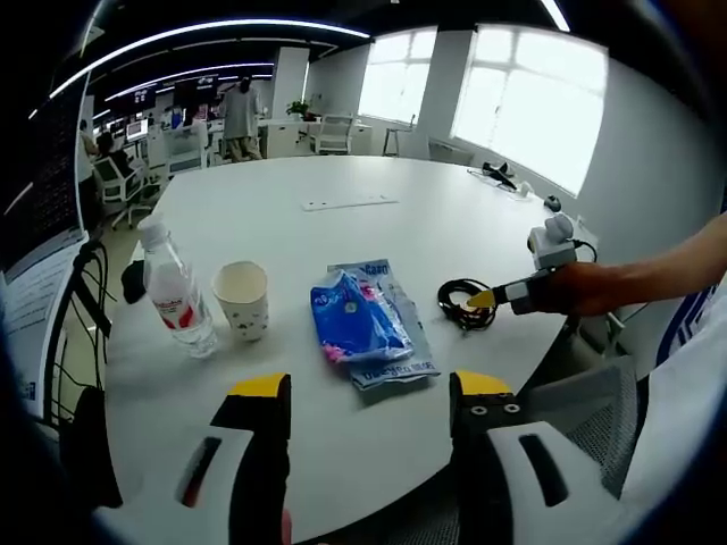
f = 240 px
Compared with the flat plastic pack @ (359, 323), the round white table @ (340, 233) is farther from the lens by 217 mm.
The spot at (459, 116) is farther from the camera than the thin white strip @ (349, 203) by 1848 mm.
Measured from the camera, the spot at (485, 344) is 326 mm away.
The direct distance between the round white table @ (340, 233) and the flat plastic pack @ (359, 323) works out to 266 mm.
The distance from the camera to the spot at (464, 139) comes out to 2570 mm.
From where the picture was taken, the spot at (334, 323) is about 295 mm away.
